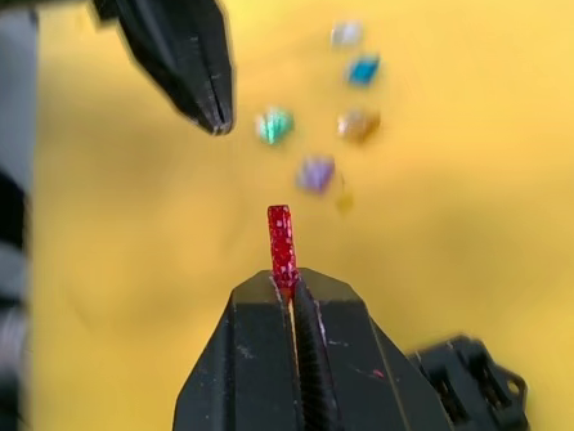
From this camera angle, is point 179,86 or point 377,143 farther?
point 377,143

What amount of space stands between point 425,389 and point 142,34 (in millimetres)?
144

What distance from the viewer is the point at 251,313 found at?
0.074 m

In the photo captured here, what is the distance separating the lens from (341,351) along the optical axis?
6.9 cm

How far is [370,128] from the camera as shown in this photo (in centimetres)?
30.7

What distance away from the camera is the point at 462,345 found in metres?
0.202

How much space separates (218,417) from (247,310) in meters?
0.018

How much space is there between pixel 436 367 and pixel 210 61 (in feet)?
0.461

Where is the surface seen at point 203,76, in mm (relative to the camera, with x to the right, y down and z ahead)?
(-27, -45, 165)

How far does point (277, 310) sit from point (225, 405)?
0.018m

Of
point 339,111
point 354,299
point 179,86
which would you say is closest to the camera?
point 354,299

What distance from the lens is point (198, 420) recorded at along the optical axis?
61 mm

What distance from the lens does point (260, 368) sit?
0.212 feet

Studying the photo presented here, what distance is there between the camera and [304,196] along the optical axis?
0.286 meters

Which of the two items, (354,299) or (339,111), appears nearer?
(354,299)

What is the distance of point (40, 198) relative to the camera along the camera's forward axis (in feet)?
1.091

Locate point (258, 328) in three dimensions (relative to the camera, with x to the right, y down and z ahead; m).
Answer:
(-0.004, 0.016, 0.071)

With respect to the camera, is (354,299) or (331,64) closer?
(354,299)

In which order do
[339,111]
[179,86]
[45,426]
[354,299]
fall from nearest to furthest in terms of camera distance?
[354,299] < [179,86] < [45,426] < [339,111]

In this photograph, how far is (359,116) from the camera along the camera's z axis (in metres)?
0.312

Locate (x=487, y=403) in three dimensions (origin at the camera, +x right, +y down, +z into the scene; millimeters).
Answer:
(73, 69, 189)
